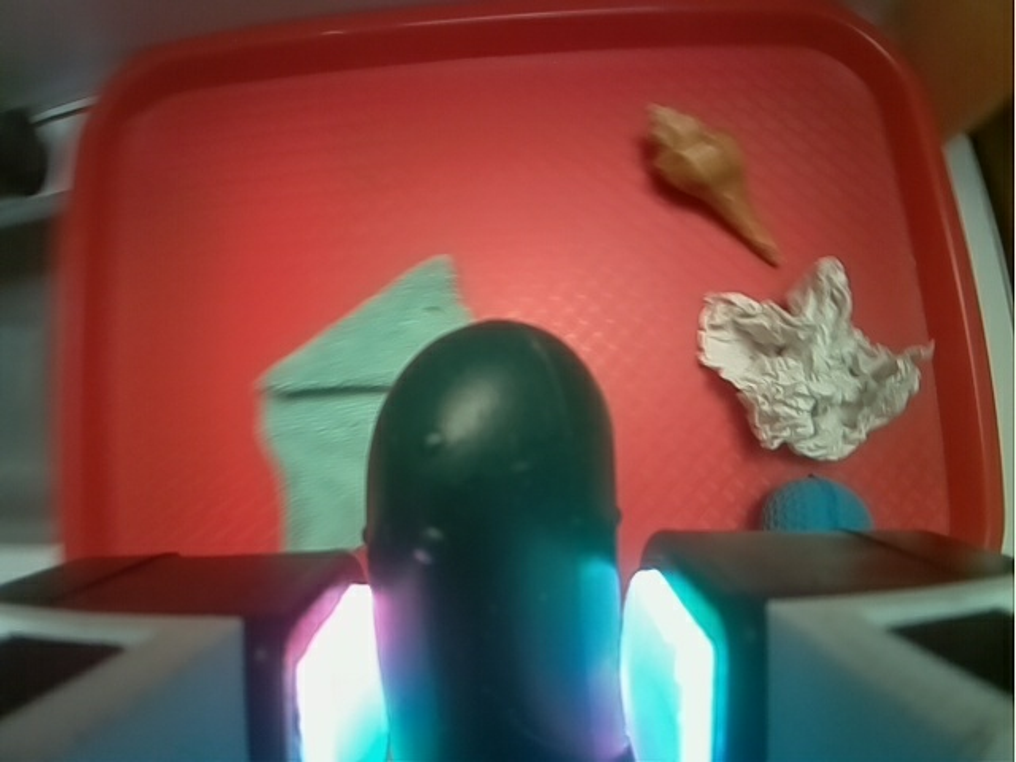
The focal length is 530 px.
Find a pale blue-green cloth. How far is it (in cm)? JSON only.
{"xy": [323, 396], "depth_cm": 21.1}
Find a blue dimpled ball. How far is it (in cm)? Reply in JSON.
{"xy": [813, 504], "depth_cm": 18.3}
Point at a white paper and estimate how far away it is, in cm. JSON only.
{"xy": [816, 388], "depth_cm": 18.6}
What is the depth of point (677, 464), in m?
0.203
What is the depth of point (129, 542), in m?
0.207
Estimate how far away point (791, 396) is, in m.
0.187
